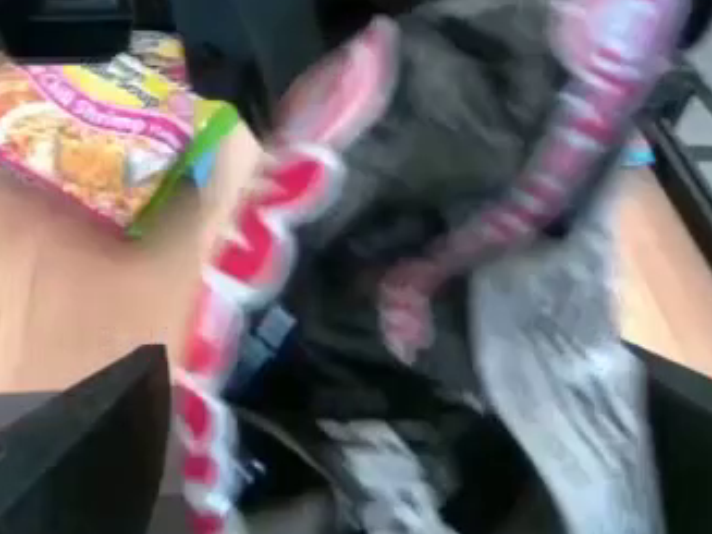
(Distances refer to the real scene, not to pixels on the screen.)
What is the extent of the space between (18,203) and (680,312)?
0.409 m

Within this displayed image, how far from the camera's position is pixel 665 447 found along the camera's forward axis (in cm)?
8.9

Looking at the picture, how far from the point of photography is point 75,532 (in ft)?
0.236

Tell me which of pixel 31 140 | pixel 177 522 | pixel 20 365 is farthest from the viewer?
pixel 31 140

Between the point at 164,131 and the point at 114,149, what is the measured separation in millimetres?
31

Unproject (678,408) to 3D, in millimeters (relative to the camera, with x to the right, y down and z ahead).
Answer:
(38, 17, 86)

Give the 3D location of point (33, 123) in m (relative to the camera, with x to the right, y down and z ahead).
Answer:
(-0.185, -0.082, 0.393)

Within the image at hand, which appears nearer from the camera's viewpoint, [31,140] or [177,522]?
[177,522]

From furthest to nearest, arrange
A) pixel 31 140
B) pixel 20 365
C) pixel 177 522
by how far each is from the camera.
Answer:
pixel 31 140, pixel 20 365, pixel 177 522

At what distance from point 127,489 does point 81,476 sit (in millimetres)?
14

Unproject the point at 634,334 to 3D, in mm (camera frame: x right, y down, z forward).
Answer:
(163, 40, 430)

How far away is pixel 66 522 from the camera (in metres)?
0.070

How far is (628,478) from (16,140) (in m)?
0.391

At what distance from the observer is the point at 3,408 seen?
248 mm

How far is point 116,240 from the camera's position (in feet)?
1.341

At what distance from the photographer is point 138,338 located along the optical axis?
1.207 ft

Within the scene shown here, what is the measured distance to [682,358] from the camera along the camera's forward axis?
1.392 feet

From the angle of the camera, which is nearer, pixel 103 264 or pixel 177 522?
pixel 177 522

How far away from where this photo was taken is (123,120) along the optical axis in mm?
402

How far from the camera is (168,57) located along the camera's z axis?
44.7 cm

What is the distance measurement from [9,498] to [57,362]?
315mm

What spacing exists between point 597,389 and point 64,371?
31.5 cm
